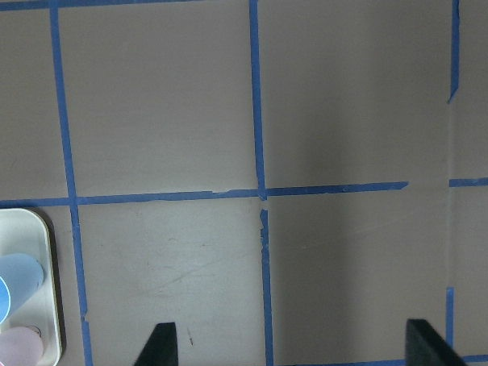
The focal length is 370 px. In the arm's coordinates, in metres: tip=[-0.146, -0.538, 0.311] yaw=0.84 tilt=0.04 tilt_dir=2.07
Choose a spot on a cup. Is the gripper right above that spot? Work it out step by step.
Cup: pixel (20, 270)
Going straight down, the gripper lands at: (268, 222)
Offset right in the image ≈ -0.291 m
Offset up in the image ≈ -0.045 m
Image right, in the arm's axes = (cos(yaw), sin(yaw)) = (cos(0.84), sin(0.84)) = (0.667, 0.745)
Image up, in the arm's axes = (-sin(yaw), cos(yaw)) = (-0.745, 0.667)
Move = offset right × image right + offset up × image up = -0.291 × (0.667, 0.745) + (-0.045) × (-0.745, 0.667) = (-0.161, -0.247) m
New position = tip + move = (-0.146, -0.538) + (-0.161, -0.247) = (-0.307, -0.785) m
Distance to move = √((-0.161)² + (-0.247)²) = 0.295 m
Lined up (within 0.02 m)? 0.295 ≥ 0.02, so no
